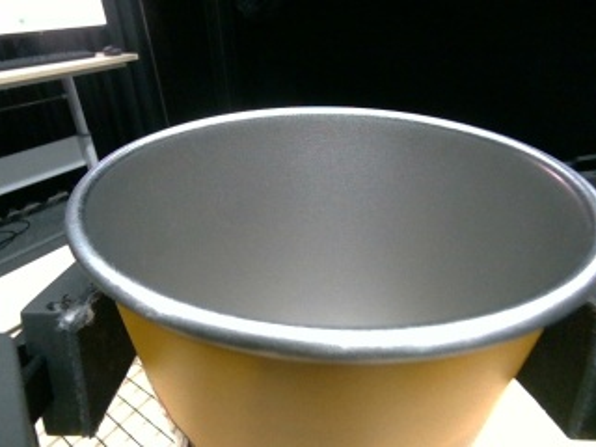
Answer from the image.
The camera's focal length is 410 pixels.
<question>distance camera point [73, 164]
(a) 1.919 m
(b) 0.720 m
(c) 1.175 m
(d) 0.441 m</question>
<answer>a</answer>
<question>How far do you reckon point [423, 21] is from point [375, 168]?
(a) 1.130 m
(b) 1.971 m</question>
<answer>a</answer>
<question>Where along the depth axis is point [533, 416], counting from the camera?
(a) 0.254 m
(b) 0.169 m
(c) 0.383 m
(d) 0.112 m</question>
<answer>a</answer>
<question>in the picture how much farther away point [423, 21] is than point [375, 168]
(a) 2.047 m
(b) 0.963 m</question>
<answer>b</answer>
